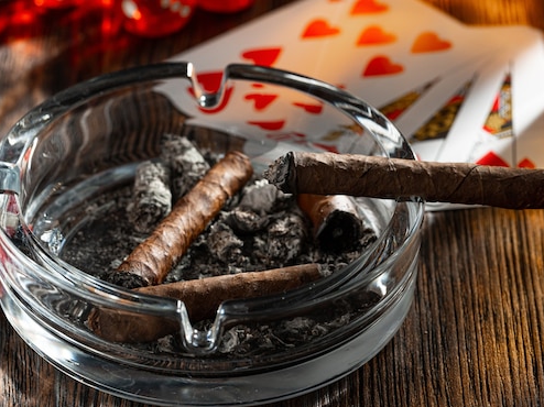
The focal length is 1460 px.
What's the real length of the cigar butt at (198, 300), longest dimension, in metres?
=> about 0.071 metres
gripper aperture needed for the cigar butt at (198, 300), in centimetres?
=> about 1.2 centimetres
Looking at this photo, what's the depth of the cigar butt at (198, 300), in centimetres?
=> about 44.2 centimetres
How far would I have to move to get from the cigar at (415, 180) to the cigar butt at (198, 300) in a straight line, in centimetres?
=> about 7.6 centimetres
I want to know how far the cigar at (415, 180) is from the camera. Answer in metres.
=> about 0.450 metres
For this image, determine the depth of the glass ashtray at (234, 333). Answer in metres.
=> about 0.433 metres
